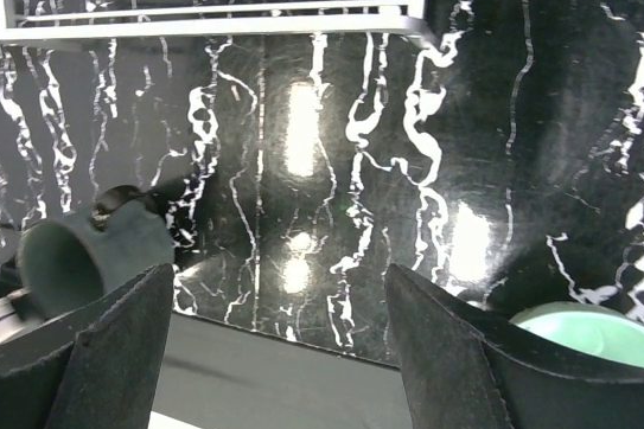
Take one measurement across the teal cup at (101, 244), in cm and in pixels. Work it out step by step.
Actual span ≈ 11.2 cm
Opposite edges: (23, 281), (161, 217)
Span in the image = √((161 − 23)² + (281 − 217)²) = 152 px
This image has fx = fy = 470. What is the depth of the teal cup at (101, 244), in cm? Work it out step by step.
Depth = focal length × actual span / span in the image = 470 × 11.2 / 152 = 34.6 cm
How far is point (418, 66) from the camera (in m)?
0.298
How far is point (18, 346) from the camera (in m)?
0.083
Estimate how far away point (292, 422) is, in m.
0.408
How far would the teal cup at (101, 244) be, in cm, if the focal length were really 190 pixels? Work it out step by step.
Depth = focal length × actual span / span in the image = 190 × 11.2 / 152 = 14.0 cm
